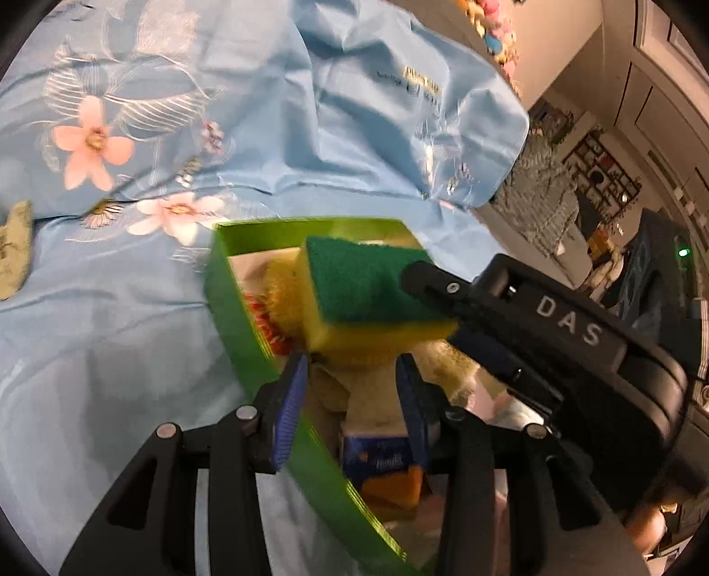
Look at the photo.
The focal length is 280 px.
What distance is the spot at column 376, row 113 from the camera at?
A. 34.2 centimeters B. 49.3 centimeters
A.
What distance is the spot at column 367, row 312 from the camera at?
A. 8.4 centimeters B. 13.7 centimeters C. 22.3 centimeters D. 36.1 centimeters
B.
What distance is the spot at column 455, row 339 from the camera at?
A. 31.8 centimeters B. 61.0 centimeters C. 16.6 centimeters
C.
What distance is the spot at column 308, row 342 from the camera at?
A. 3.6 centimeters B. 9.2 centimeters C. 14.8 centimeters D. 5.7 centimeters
C.
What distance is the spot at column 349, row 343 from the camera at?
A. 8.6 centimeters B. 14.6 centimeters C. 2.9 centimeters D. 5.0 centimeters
B.
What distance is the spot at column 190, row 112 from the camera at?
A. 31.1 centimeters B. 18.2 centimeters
B.
